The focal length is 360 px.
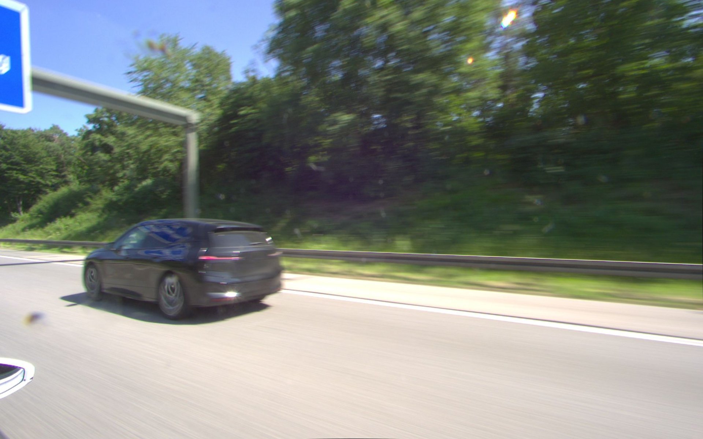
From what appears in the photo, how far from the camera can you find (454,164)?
20171 mm

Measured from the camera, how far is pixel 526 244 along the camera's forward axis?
12244 mm

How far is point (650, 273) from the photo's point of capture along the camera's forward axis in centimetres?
757

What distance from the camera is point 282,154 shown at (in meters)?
25.7

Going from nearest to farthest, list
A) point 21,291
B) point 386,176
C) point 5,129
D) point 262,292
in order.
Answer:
point 262,292 < point 21,291 < point 386,176 < point 5,129

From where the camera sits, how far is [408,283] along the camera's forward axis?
10.1m

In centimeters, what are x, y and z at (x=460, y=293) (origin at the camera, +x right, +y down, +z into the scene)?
(258, 155, 857)

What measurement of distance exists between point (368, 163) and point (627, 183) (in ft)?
38.8

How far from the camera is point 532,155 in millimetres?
16499

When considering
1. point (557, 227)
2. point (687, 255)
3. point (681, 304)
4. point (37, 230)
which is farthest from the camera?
point (37, 230)

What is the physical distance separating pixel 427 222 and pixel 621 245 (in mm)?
7036

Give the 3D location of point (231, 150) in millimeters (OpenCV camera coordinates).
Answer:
(-9433, -5733, 28157)

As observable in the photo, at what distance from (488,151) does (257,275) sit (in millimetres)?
18110

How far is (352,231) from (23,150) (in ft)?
189

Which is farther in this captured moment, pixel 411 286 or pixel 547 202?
pixel 547 202

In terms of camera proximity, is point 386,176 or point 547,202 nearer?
point 547,202

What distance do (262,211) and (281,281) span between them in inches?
709

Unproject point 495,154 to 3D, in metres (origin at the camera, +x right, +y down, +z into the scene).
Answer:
(7.94, -3.80, 19.84)

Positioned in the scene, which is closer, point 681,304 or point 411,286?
point 681,304

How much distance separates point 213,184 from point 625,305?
28.3 m

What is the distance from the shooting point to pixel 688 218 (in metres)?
11.4

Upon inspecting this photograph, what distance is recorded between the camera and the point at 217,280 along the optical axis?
527cm

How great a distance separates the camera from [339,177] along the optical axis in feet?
68.0
